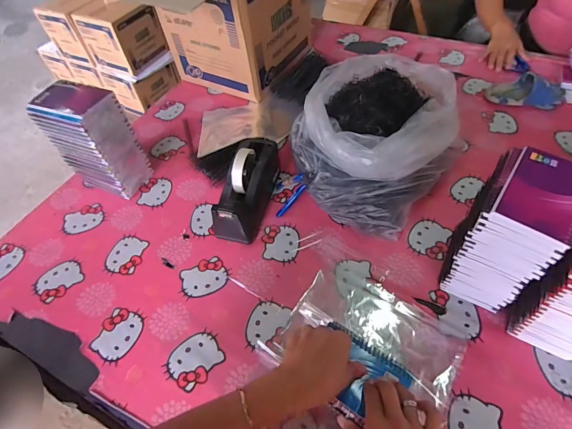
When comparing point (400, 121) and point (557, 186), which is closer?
point (557, 186)

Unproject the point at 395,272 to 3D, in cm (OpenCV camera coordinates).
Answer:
(19.9, 10.4, 62.7)

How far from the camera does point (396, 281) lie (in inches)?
24.31

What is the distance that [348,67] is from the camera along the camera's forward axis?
2.204 feet

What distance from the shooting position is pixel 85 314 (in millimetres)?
630

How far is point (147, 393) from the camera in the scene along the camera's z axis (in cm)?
54.5

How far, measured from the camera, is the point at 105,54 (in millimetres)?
2130

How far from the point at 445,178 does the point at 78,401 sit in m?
0.777

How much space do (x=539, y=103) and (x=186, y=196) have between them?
88.4 centimetres

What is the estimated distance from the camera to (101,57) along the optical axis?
2.186 meters

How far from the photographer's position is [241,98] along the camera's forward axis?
0.993m

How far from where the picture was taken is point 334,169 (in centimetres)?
63.9

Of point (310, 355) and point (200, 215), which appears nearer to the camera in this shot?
point (310, 355)

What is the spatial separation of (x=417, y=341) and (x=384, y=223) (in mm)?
203

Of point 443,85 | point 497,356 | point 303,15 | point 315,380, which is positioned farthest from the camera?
point 303,15

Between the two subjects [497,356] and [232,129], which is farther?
[232,129]

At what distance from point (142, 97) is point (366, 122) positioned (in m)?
2.035

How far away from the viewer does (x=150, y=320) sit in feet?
2.012

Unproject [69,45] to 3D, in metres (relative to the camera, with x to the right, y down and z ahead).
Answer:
(-1.407, -1.100, 2.240)

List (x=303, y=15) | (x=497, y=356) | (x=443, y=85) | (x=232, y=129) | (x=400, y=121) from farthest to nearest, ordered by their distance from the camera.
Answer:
(x=303, y=15) → (x=232, y=129) → (x=443, y=85) → (x=400, y=121) → (x=497, y=356)

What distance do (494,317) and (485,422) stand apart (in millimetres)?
157

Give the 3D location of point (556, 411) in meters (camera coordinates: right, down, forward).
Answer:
(0.372, 0.270, 0.482)

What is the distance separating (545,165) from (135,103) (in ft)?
7.678
